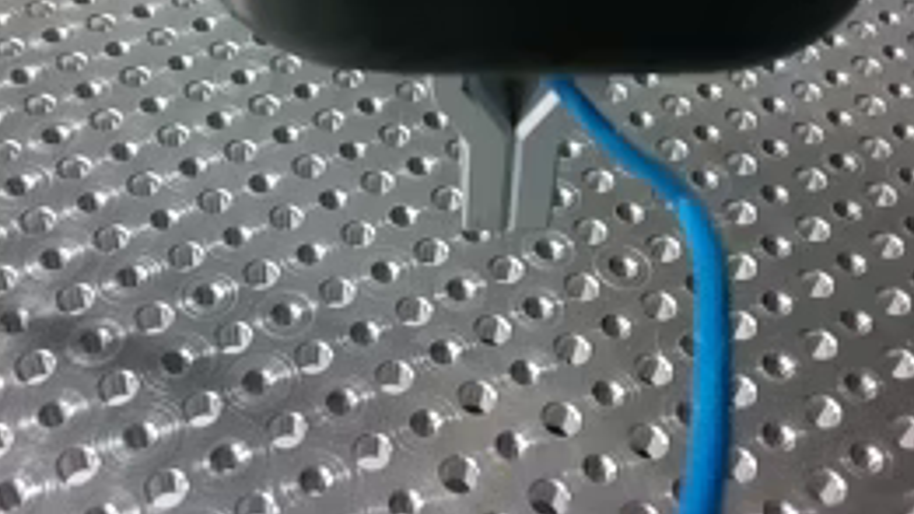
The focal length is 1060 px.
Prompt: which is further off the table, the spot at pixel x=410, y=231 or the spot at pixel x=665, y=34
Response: The spot at pixel x=665, y=34.

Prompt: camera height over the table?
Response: 216mm.

